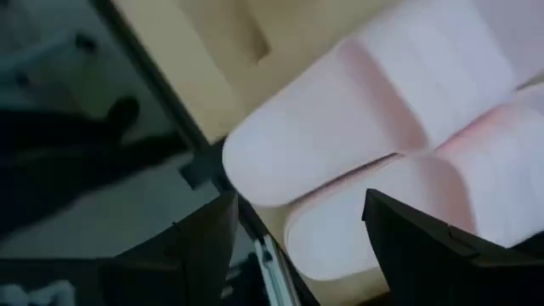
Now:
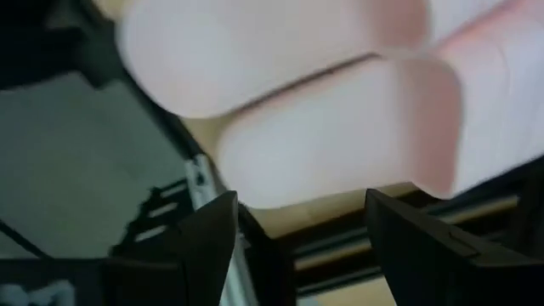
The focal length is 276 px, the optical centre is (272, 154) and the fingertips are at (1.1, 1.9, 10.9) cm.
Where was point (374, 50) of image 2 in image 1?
[397, 150]
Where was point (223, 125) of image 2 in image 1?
[287, 211]
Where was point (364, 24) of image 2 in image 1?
[386, 134]
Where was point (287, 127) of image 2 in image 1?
[338, 210]
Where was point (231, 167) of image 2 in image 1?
[296, 244]
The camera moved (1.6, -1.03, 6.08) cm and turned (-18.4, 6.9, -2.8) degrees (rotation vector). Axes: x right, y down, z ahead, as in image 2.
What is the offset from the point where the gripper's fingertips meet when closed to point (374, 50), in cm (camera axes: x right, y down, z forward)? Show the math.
Match in image 1: (397, 150)
Lens distortion: small
Corrected for the turn = (397, 150) rotated by (18.4, -6.9, 2.8) degrees = (366, 66)
Disparity in y = 66 - 50 = 16 px
Pixels from centre = 66 - 154 = -88 px
Depth = (focal length * move down - pixels from centre * move ahead) / disparity = (276 * (-1.03) - (-88) * 6.08) / 16 = (-284.28 - (-535.04)) / 16 = 250.76 / 16 = 15.7 cm
Right of the camera = (x - centre x) * depth / focal length = (374 - 272) * 15.7 / 276 = 5.8 cm
Down from the camera = (y - centre y) * depth / focal length = (50 - 154) * 15.7 / 276 = -5.9 cm
Offset = (right, down, depth) - fingertips = (5.8, -5.9, 15.7) - (1.1, 1.9, 10.9) = (4.7, -7.8, 4.8) cm
Is that point where the fingertips would close? no
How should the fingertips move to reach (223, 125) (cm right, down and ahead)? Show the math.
Match in image 1: (287, 211)
Lens distortion: small
Corrected for the turn = (287, 211) rotated by (18.4, -6.9, 2.8) degrees = (253, 121)
Disparity in x = 253 - 223 = 30 px
Pixels from centre = 253 - 272 = -19 px
Depth = (focal length * move right - pixels from centre * move ahead) / disparity = (276 * 1.6 - (-19) * 6.08) / 30 = (441.6 - (-115.52)) / 30 = 557.12 / 30 = 18.6 cm
Right of the camera = (x - centre x) * depth / focal length = (223 - 272) * 18.6 / 276 = -3.3 cm
Down from the camera = (y - centre y) * depth / focal length = (125 - 154) * 18.6 / 276 = -2.0 cm
Offset = (right, down, depth) - fingertips = (-3.3, -2.0, 18.6) - (1.1, 1.9, 10.9) = (-4.4, -3.9, 7.7) cm
Is that point where the fingertips would close? no
